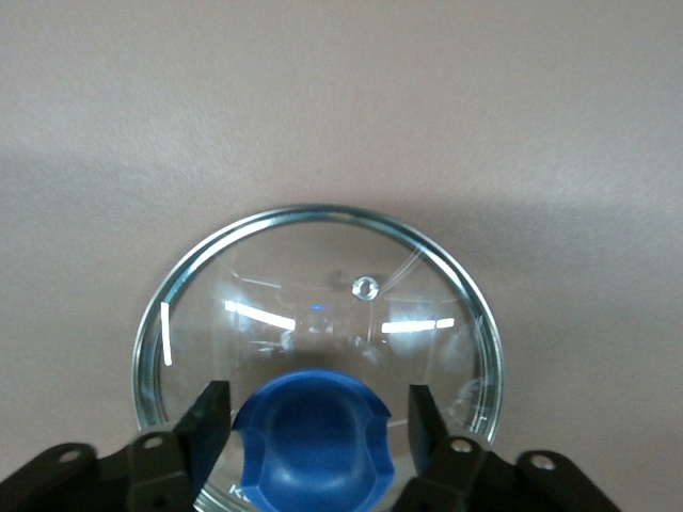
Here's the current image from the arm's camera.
The alignment correction needed for the lid at (x=339, y=288) in the gripper's frame is 0.3 inches to the right and 1.8 inches up.
Along where the gripper points, the separation between its tips and the lid at (x=339, y=288) is 1.4 inches.
